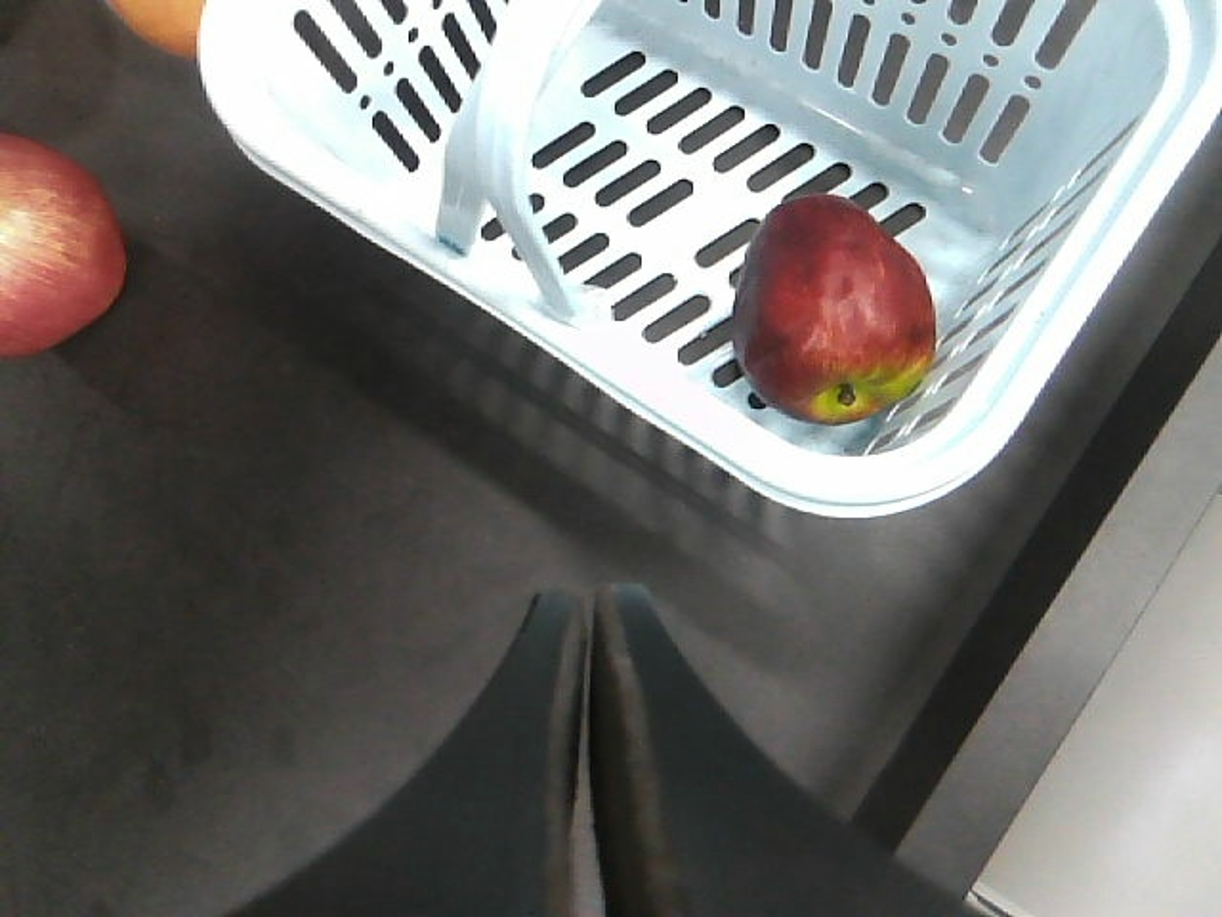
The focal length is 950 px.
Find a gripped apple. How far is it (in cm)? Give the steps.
Location: (833, 304)
Edge pixels: (833, 195), (833, 423)
Apparent span = 423 - 195 = 228 px
Real span ≈ 8.1 cm
Distance = focal length × real span / apparent span = 950 × 8.1 / 228 = 33.8 cm
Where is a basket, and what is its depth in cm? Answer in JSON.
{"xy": [579, 161], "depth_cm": 42.8}
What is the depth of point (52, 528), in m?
0.439
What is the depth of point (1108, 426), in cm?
36.1
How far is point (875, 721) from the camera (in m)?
0.361
